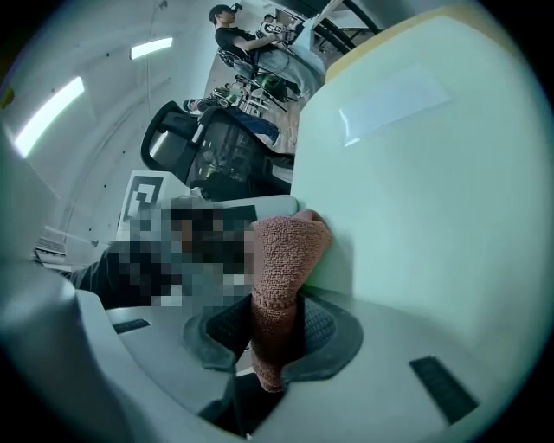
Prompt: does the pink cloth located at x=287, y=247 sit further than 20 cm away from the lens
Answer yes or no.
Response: no

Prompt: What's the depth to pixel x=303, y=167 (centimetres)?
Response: 14.8 cm

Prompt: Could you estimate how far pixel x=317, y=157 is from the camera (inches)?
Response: 5.1 in

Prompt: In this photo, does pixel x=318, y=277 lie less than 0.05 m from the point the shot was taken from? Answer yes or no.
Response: no

